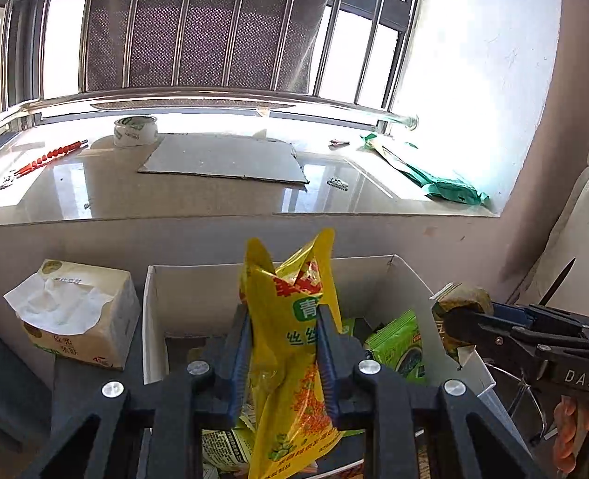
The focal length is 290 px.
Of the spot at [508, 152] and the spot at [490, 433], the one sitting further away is the spot at [508, 152].
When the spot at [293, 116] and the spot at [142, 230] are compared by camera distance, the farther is the spot at [293, 116].
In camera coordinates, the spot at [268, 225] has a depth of 37 cm.
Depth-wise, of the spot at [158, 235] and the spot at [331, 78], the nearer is the spot at [158, 235].
